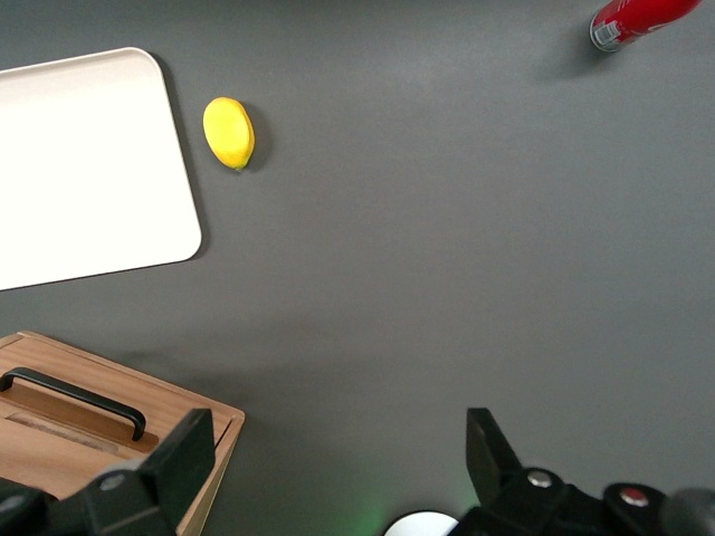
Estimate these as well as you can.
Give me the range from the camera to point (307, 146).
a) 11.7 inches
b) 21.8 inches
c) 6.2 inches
b)
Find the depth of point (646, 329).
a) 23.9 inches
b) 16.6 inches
a)
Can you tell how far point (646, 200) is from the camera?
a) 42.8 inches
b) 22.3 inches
b)
